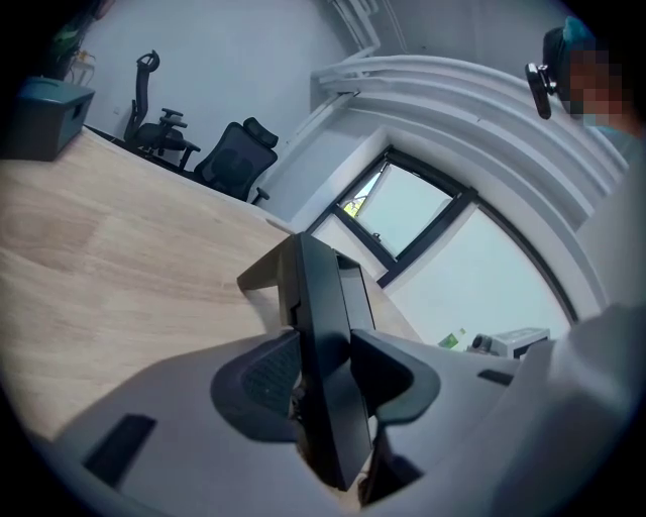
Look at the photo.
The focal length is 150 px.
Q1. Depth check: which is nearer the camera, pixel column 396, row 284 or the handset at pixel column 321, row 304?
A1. The handset at pixel column 321, row 304.

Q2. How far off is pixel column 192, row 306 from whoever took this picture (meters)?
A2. Approx. 0.100 m.

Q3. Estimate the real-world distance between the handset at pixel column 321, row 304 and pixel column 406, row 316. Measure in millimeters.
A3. Approx. 1163 mm.

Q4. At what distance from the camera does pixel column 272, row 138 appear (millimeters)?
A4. Approx. 1094 mm.

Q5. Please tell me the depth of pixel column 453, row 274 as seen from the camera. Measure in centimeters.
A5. Approx. 87.9 cm.

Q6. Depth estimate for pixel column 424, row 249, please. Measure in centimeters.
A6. Approx. 94.5 cm.

